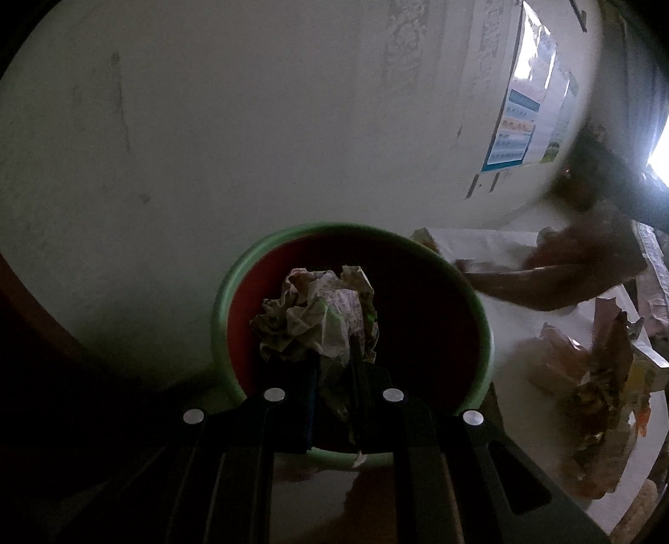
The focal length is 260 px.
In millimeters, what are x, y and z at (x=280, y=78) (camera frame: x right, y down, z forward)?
(-63, -229, 241)

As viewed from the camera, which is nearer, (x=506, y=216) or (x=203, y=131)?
(x=203, y=131)

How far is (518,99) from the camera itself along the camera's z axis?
500 millimetres

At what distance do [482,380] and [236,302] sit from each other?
0.719 feet

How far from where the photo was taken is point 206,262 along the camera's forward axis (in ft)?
1.181

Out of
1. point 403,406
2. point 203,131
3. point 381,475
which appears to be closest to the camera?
point 403,406

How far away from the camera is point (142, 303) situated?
1.063 ft

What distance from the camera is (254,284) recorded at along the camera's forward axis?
254 mm

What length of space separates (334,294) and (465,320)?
17.0 cm

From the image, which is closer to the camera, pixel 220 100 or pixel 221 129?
pixel 220 100

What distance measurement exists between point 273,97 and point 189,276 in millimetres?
280

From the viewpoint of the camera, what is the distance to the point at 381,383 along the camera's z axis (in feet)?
0.282

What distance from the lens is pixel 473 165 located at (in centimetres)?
61.2

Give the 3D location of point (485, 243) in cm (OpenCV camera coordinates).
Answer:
(22.1, -4.3, 33.5)

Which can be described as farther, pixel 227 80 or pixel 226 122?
pixel 226 122

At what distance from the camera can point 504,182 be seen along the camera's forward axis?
2.662 ft

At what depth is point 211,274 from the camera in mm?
379

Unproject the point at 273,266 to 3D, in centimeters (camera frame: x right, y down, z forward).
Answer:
(-6.5, -0.6, 27.2)

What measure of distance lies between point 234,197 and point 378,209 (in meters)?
0.295

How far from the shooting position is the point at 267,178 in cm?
33.3

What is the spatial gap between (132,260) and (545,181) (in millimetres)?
2026

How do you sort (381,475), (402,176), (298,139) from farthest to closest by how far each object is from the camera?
1. (402,176)
2. (298,139)
3. (381,475)

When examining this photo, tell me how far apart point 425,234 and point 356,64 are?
25.8cm
